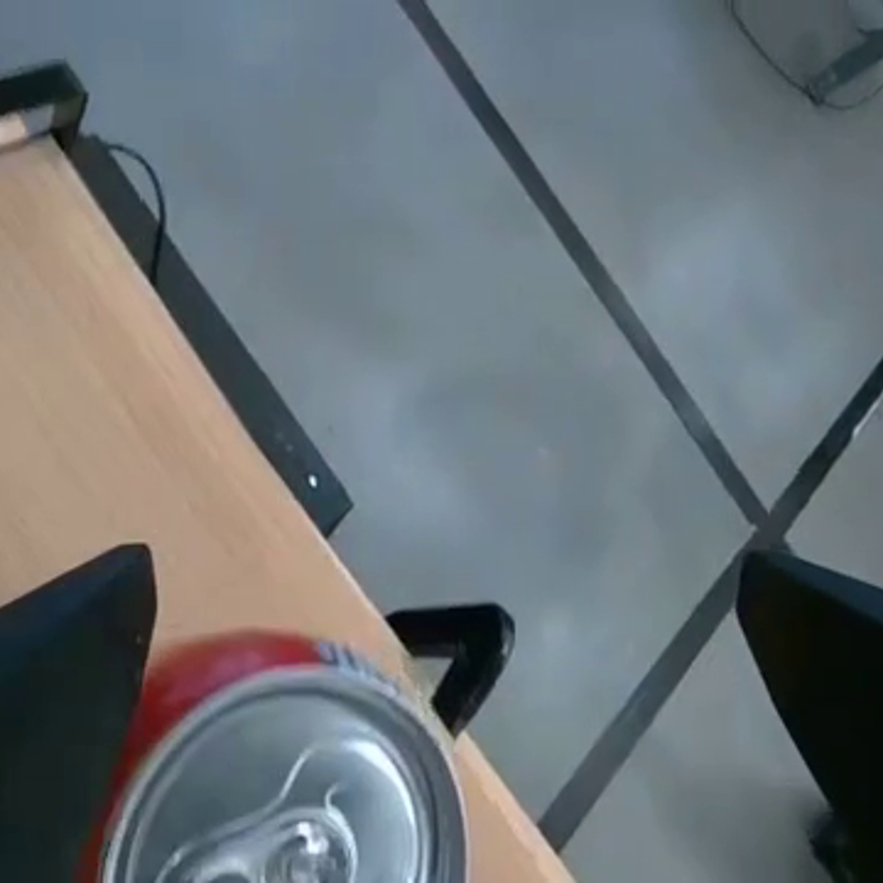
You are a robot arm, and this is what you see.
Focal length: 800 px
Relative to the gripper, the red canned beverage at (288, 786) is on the left.
